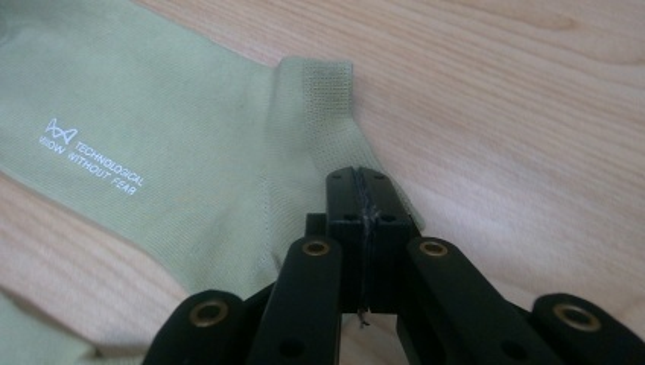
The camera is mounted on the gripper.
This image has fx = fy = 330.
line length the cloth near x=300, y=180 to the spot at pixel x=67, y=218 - 82 millimetres
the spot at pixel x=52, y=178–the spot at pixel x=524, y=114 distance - 175 millimetres
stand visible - 0
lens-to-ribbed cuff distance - 121 millimetres
